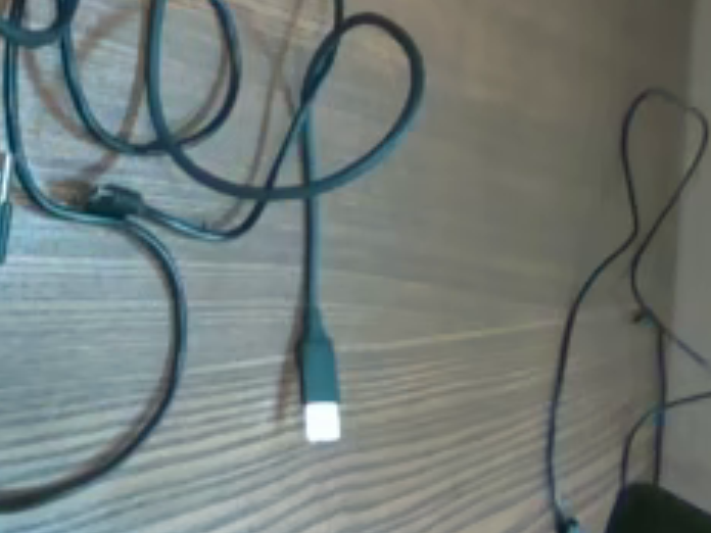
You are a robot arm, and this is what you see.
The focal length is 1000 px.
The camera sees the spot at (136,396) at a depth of 312 millimeters.
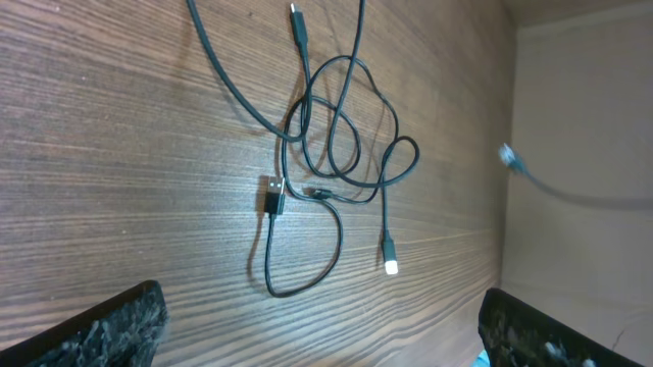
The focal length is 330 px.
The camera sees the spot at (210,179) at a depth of 220 millimeters.
